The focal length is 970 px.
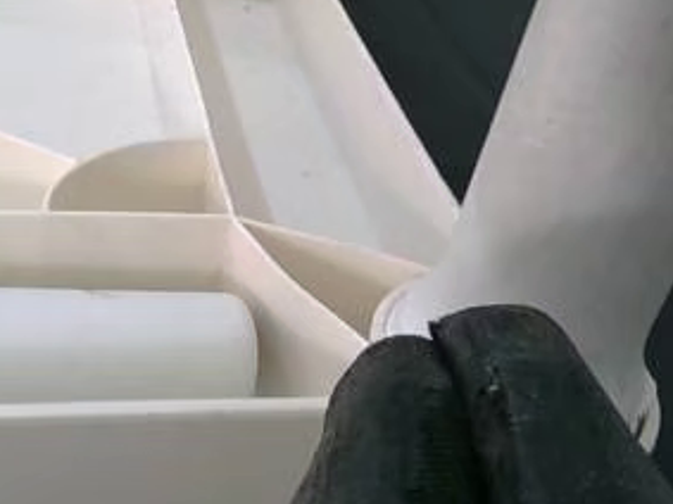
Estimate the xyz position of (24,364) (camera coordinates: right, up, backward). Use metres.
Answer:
(-0.049, -0.018, -0.154)

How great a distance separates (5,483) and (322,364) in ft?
0.172

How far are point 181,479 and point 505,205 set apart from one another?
65mm

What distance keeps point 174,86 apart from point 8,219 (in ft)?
0.280

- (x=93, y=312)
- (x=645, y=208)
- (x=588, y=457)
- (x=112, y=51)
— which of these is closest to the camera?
(x=588, y=457)

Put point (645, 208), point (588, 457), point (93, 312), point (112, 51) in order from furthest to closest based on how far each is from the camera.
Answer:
1. point (112, 51)
2. point (93, 312)
3. point (645, 208)
4. point (588, 457)

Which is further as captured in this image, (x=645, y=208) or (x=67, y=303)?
(x=67, y=303)

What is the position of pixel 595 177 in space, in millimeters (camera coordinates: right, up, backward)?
(34, 10, -126)

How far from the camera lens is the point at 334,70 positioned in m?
0.282

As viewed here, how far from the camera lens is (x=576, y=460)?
6.6 centimetres

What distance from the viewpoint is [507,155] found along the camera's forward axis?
0.442ft

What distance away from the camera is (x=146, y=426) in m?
0.141

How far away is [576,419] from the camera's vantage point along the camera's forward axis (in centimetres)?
7.1

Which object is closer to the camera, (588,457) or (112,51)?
(588,457)

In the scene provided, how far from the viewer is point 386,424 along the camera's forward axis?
73 mm

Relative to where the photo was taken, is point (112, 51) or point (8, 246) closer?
point (8, 246)

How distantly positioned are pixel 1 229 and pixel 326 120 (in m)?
0.129

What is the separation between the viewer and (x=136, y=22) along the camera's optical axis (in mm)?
298

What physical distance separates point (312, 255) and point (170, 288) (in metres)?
0.027

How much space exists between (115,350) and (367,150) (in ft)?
0.376

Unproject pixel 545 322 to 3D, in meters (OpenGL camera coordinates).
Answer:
(0.020, -0.007, -0.092)

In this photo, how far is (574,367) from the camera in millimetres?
79

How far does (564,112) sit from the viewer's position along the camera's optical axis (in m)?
0.123
